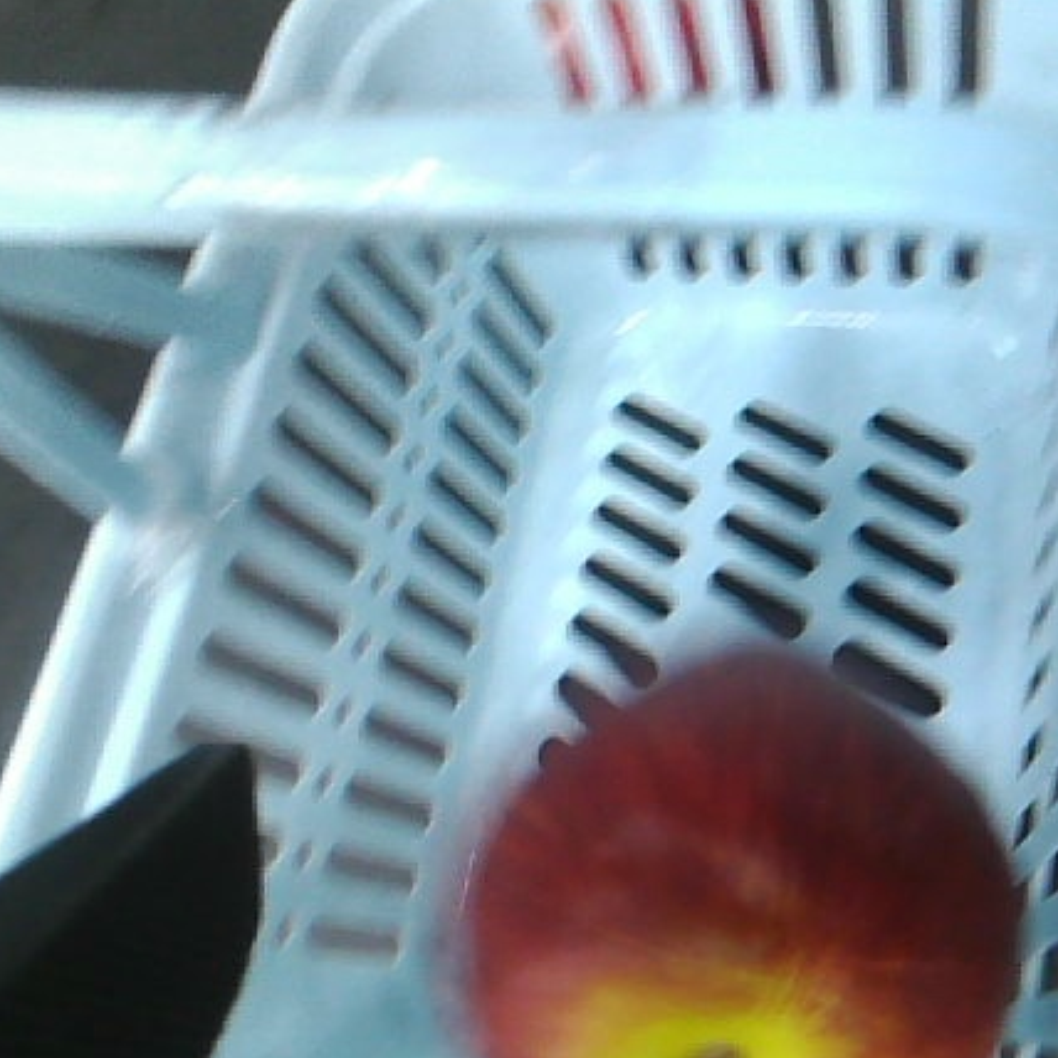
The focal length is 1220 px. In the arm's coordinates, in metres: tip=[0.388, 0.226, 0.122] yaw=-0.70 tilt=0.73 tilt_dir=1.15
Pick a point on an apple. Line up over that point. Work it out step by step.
Apple: at (745, 910)
Going straight down, the gripper lands at: (738, 854)
Gap right in the picture ≈ 0.000 m
Gap up in the picture ≈ -0.006 m
Picture right, in the arm's axes = (cos(yaw), sin(yaw)) = (cos(-0.70), sin(-0.70)) = (0.765, -0.644)
Picture up, in the arm's axes = (-sin(yaw), cos(yaw)) = (0.644, 0.765)
Move = gap right * picture right + gap up * picture up = 0.000 * (0.765, -0.644) + (-0.006) * (0.644, 0.765) = (-0.004, -0.005) m
New position = tip + move = (0.388, 0.226) + (-0.004, -0.005) = (0.384, 0.221) m
Length of the move = sqrt((-0.004)^2 + (-0.005)^2) = 0.006 m
Lined up before the move (within 0.02 m)? 0.006 < 0.02, so yes
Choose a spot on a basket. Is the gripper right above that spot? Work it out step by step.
Basket: at (619, 330)
Going straight down, the gripper lands at: (738, 854)
Gap right in the picture ≈ -0.073 m
Gap up in the picture ≈ 0.179 m
Picture right, in the arm's axes = (cos(yaw), sin(yaw)) = (cos(-0.70), sin(-0.70)) = (0.765, -0.644)
Picture up, in the arm's axes = (-sin(yaw), cos(yaw)) = (0.644, 0.765)
Move = gap right * picture right + gap up * picture up = -0.073 * (0.765, -0.644) + 0.179 * (0.644, 0.765) = (0.059, 0.184) m
New position = tip + move = (0.388, 0.226) + (0.059, 0.184) = (0.447, 0.410) m
Length of the move = sqrt(0.059^2 + 0.184^2) = 0.193 m
Lined up (within 0.02 m)? 0.193 >= 0.02, so no
